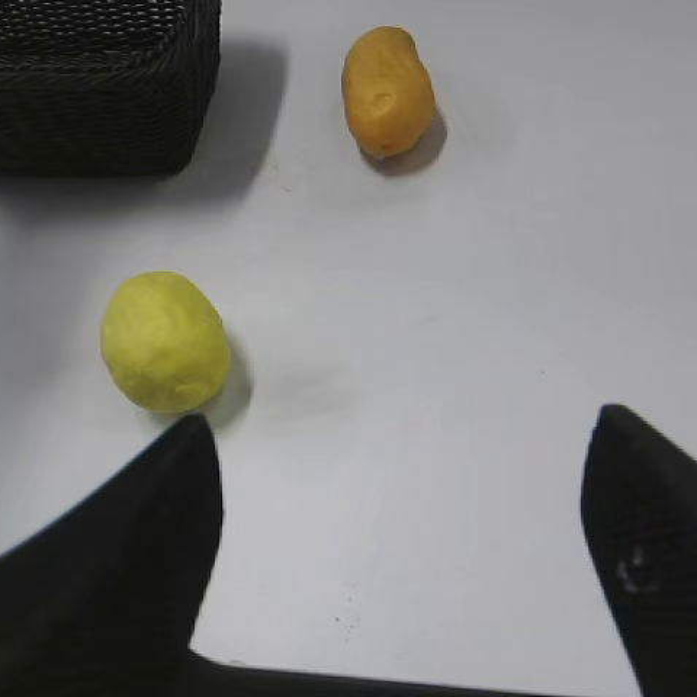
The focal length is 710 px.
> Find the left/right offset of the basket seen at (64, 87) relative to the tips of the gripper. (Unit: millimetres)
203 millimetres left to line up with the basket seen at (64, 87).
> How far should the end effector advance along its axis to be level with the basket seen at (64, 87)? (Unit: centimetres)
Around 37.0 centimetres forward.
